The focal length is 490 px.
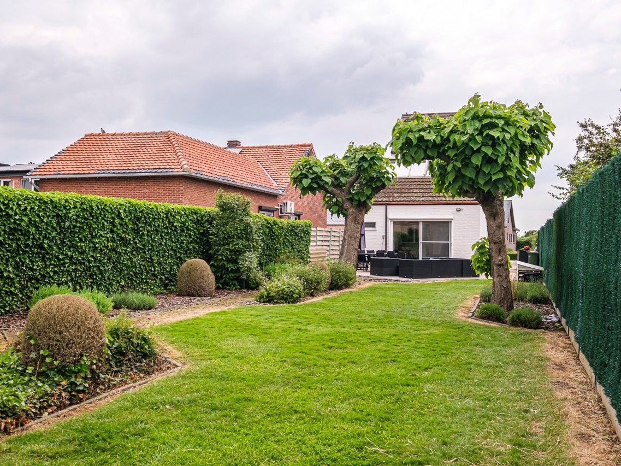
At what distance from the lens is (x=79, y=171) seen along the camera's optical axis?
19.3m

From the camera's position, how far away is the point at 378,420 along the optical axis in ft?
14.2

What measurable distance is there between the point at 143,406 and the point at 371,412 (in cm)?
212

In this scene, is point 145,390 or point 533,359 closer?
point 145,390

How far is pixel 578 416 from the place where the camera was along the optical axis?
15.2 feet

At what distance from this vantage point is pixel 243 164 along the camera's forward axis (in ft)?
80.7

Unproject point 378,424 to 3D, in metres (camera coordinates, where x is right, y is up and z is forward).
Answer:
(0.58, -1.64, 4.24)

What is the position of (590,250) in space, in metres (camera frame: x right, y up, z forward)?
(3.19, -0.20, 5.70)

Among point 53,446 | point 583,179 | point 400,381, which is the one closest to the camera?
point 53,446

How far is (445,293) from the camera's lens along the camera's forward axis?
48.1ft

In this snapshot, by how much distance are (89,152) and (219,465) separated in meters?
20.0

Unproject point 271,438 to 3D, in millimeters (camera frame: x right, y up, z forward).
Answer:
(-309, -1632, 3918)

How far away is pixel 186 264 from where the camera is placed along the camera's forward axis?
12.7 metres

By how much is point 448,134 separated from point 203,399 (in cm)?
715

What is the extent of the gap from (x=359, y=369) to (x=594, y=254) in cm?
289

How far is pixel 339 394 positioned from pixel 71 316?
288 centimetres

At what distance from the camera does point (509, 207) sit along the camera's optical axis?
34.8m

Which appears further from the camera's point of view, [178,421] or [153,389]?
[153,389]

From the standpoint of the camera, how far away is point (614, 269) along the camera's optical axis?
427 centimetres

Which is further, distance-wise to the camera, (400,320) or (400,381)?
(400,320)

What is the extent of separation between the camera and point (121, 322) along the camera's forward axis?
5899 millimetres

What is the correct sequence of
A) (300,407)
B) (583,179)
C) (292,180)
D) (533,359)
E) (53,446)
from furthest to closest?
(292,180) > (583,179) > (533,359) > (300,407) > (53,446)

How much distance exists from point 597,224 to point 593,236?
0.31 m
